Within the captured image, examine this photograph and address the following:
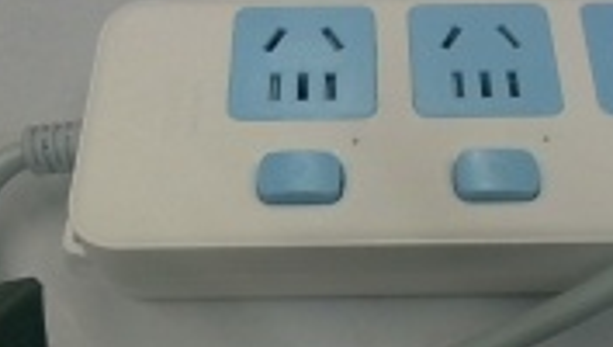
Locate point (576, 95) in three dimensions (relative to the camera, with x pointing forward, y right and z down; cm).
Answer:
(16.9, 6.1, -1.7)

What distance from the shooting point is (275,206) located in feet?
0.521

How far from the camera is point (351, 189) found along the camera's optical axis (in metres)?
0.160

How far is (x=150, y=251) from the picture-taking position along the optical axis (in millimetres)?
157

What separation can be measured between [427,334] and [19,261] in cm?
10.1

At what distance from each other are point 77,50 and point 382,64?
0.096m

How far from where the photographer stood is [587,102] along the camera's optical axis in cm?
16.8

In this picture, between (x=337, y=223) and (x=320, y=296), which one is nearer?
(x=337, y=223)

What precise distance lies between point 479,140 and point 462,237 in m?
0.024

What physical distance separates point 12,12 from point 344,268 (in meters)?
0.138

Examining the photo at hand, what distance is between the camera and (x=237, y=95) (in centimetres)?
17.4

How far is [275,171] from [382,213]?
0.080 ft

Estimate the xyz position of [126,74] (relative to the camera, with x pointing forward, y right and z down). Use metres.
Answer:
(0.180, -0.041, -0.022)

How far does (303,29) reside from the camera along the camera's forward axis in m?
0.184

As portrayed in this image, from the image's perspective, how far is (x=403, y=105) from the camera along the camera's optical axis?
6.70 inches

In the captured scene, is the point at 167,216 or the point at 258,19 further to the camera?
the point at 258,19

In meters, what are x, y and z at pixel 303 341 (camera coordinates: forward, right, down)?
(0.172, -0.001, 0.039)

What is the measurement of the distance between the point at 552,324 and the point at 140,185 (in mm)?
91

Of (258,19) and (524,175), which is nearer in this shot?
(524,175)

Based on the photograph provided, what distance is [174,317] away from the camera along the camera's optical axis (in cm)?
17.7

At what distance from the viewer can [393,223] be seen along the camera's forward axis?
15.5 centimetres
